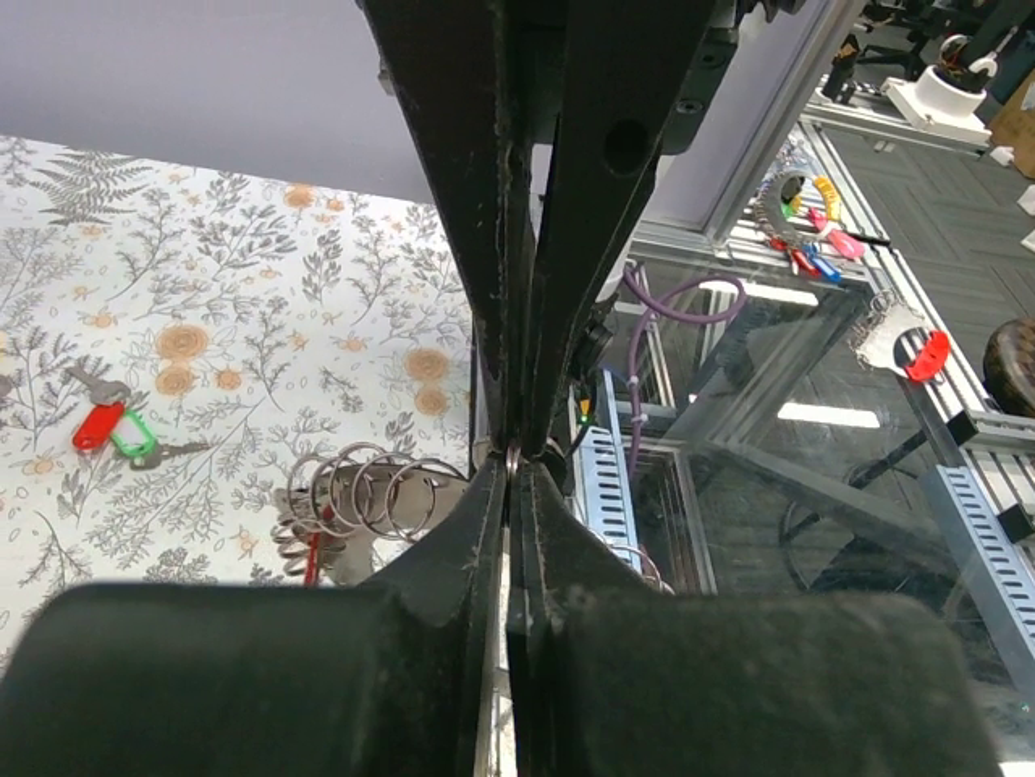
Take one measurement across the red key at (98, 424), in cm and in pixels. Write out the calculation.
Actual size: about 4.1 cm
Opposite edges: (81, 449), (114, 403)
Size in pixels = sqrt((114 - 81)^2 + (449 - 403)^2) = 57 px
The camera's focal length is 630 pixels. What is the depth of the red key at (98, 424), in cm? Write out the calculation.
Depth = focal length * actual size / size in pixels = 630 * 4.1 / 57 = 45.3 cm
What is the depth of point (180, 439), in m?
0.463
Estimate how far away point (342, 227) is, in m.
0.649
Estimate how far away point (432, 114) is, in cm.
9.8
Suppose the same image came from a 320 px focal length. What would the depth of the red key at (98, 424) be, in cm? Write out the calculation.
Depth = focal length * actual size / size in pixels = 320 * 4.1 / 57 = 23.0 cm
